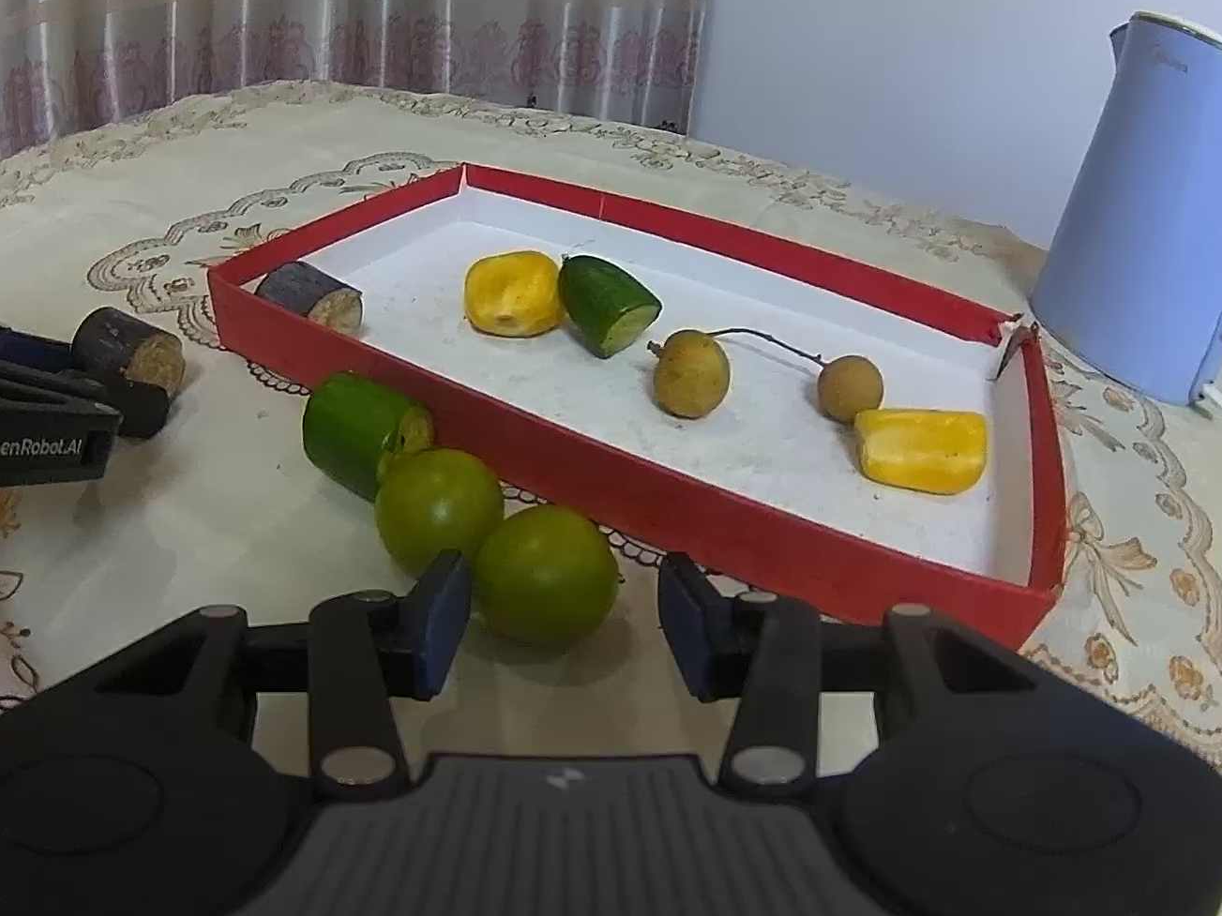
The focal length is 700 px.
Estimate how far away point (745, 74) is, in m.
1.24
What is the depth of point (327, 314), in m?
0.25
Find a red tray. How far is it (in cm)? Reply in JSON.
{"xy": [678, 500], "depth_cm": 18.3}
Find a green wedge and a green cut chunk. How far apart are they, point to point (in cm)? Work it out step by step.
Green wedge: at (607, 301), depth ≈ 26.6 cm
Green cut chunk: at (360, 433), depth ≈ 19.3 cm
Difference in the image plane ≈ 8.8 cm
Depth difference = 26.6 - 19.3 = 7.3 cm
Distance = √(difference in the image plane² + depth difference²) = √(8.8² + 7.3²) = 11.4 cm
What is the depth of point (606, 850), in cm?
4.6
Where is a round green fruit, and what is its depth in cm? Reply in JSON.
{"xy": [546, 573], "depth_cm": 15.8}
